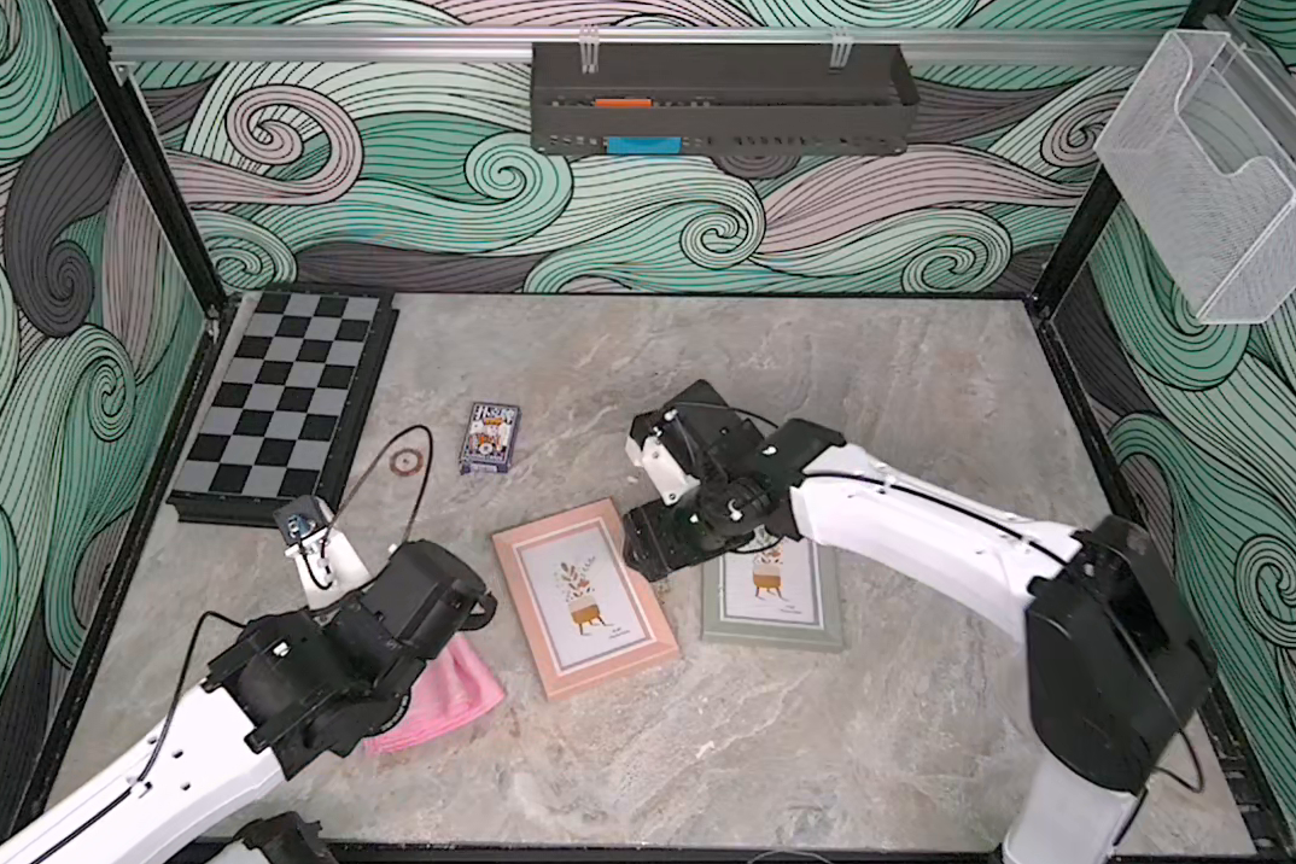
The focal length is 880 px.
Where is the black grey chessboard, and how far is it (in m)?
(295, 367), 1.110 m
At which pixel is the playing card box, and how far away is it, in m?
(488, 448), 1.051 m
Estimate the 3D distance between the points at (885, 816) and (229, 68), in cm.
104.5
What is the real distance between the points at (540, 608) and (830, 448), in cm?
41.7
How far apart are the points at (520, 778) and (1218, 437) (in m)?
0.82
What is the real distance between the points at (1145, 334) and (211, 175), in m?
1.19
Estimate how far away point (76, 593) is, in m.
0.96
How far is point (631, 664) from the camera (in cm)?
88.1
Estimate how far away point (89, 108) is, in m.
0.98
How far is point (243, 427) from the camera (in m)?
1.05
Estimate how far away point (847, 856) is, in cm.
79.6
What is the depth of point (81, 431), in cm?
96.9
